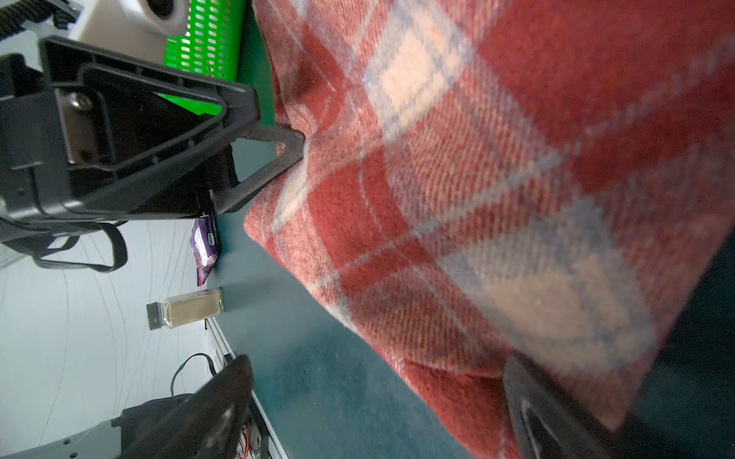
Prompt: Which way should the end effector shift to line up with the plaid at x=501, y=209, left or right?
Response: right

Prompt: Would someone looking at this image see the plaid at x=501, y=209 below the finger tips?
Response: no

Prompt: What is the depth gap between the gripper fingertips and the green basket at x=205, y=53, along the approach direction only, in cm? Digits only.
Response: 28.8

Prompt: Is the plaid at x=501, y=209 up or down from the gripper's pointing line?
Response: up

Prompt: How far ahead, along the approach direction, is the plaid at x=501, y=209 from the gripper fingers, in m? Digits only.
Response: 0.013

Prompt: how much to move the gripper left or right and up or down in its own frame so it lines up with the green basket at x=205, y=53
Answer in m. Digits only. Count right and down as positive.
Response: -0.195, -0.123

